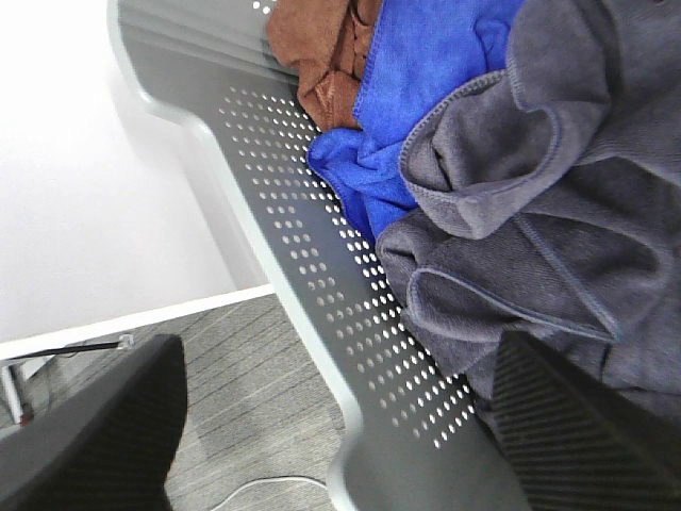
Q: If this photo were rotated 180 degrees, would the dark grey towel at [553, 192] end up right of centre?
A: No.
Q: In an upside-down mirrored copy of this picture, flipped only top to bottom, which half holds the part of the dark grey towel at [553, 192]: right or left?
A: Right.
